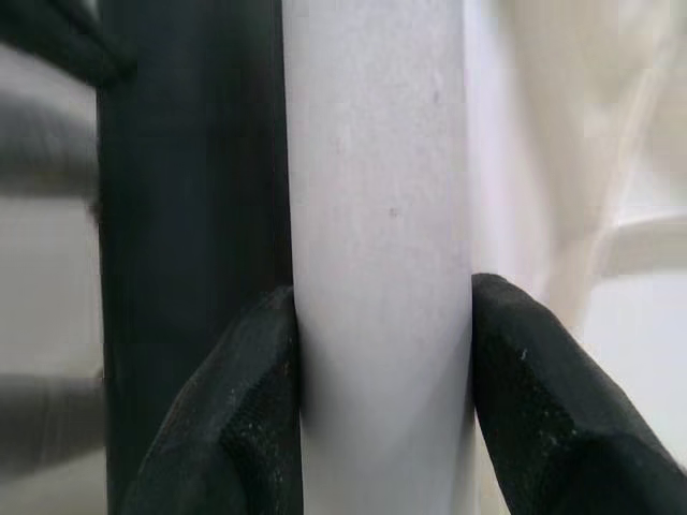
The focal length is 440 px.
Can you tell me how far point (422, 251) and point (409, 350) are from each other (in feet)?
0.054

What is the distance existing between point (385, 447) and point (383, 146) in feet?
0.166

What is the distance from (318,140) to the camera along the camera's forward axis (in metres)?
0.075

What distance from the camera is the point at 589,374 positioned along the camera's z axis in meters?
0.062

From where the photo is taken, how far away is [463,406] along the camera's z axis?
7.7 cm

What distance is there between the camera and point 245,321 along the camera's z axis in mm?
74

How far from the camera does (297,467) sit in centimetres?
7.5

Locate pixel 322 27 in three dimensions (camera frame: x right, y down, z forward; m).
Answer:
(-0.004, -0.038, 0.073)

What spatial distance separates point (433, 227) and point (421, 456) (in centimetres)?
3.9

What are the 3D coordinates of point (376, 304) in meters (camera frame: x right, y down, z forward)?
(0.005, 0.009, 0.072)

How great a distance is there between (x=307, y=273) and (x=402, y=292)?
17mm

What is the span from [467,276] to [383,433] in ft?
0.101

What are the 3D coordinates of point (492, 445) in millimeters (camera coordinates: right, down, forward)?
(25, 33, 74)

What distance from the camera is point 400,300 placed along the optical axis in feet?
0.237

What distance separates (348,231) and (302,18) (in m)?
0.038

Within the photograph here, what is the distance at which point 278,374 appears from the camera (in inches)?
2.66

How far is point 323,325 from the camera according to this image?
0.249ft

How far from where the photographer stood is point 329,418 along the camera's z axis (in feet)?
0.251
